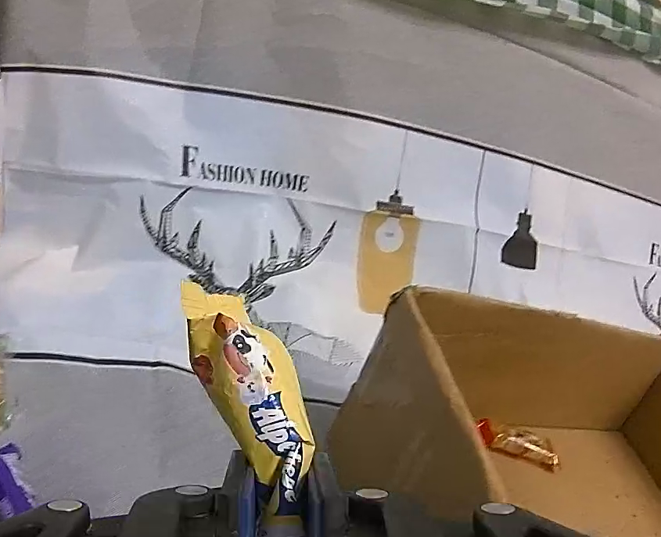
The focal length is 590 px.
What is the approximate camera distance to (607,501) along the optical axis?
384 millimetres

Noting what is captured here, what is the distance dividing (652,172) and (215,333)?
75.1 centimetres

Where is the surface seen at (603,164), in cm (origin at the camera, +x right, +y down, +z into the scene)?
(34.8, -13.8, 67.8)

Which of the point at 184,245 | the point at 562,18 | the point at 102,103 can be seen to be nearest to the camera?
the point at 102,103

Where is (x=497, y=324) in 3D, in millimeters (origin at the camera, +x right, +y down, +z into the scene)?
(112, 36, 378)

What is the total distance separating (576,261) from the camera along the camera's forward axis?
68.3 centimetres

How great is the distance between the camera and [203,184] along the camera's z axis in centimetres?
52.4

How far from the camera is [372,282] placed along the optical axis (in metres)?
0.589

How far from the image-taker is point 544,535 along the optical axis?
8.3cm

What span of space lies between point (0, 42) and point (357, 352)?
1.374 feet

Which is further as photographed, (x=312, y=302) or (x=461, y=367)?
(x=312, y=302)

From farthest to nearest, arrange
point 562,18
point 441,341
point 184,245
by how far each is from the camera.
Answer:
point 562,18
point 184,245
point 441,341

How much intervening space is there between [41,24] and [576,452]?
0.575 metres

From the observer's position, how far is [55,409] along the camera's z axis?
33.3 centimetres

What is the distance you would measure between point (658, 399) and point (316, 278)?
1.125 ft

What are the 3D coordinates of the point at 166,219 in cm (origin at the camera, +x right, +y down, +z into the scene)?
(-14.9, -4.6, 51.5)

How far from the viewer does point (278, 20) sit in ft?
1.684

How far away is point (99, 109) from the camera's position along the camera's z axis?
1.524 feet

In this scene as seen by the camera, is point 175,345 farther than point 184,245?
No

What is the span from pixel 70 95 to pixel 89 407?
0.893 ft

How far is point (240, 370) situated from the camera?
141 mm

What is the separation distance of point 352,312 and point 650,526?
33.6 cm

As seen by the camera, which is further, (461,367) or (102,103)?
(102,103)
